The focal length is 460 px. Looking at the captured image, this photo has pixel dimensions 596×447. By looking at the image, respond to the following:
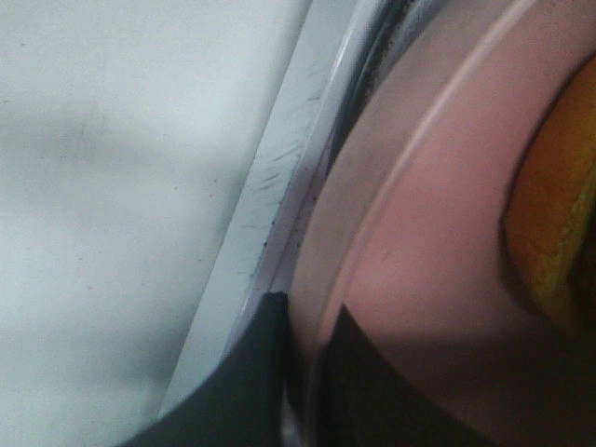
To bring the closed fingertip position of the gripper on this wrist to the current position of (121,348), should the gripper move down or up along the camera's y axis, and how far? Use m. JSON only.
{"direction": "down", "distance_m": 0.026}

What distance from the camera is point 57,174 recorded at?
6.13 inches

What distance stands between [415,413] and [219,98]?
0.443 feet

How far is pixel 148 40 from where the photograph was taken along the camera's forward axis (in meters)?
0.15

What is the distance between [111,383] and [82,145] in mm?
99

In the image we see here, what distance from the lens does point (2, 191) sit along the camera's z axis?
0.490 ft

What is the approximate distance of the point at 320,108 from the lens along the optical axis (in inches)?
5.58

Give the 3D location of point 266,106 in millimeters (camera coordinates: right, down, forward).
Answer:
(-12, -39, 183)

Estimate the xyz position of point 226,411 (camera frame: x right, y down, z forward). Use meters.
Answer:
(-0.010, 0.030, 0.068)

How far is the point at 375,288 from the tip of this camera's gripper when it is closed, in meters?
0.02

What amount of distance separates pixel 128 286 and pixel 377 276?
0.11 metres

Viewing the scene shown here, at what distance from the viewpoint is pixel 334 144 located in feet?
0.48

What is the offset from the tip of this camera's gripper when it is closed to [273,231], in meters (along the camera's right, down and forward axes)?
(-0.008, -0.023, 0.028)

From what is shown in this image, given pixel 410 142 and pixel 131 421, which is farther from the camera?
pixel 131 421

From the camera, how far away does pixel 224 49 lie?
0.17 meters

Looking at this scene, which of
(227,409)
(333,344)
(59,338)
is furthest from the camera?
(59,338)

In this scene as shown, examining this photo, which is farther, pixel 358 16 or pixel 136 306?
pixel 136 306

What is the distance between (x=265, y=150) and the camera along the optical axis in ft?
0.53

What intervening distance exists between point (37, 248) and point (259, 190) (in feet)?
0.26

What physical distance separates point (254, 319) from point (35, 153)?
9.9 centimetres

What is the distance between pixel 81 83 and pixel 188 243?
0.07 m

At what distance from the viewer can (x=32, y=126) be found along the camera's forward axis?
147mm

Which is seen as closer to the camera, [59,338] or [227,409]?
[227,409]

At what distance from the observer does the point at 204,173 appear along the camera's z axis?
0.592 ft

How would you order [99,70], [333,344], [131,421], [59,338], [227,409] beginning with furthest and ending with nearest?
1. [131,421]
2. [59,338]
3. [99,70]
4. [333,344]
5. [227,409]

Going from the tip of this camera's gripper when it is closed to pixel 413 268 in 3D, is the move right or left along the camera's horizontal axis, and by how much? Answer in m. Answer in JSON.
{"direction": "right", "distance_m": 0.032}

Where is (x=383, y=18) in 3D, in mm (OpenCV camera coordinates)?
(25, -55, 136)
